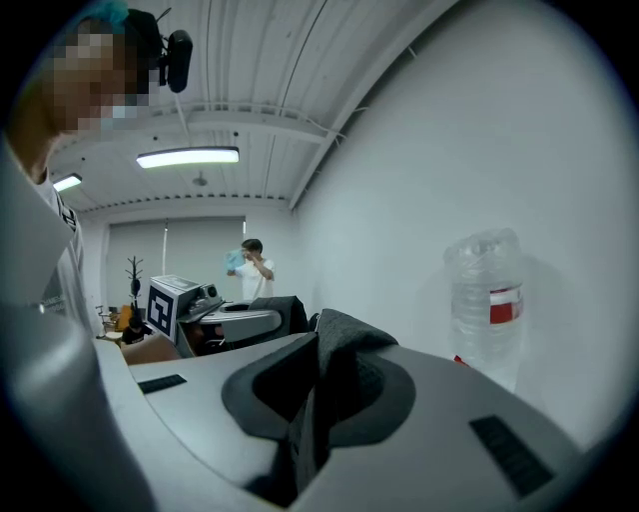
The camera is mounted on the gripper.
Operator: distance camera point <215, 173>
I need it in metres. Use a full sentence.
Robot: In camera coordinates, point <215, 173> has a depth of 1.83 m.
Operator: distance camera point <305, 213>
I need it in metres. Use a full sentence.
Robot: In camera coordinates, point <305, 213> has a depth of 2.56 m.
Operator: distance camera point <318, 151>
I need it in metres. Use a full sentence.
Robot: In camera coordinates, point <318, 151> has a depth of 1.54 m.
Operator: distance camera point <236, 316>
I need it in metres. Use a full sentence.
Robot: In camera coordinates, point <236, 316> has a depth of 0.17 m.
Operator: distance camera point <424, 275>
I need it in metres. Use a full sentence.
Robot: In camera coordinates, point <424, 275> has a depth of 0.74 m.
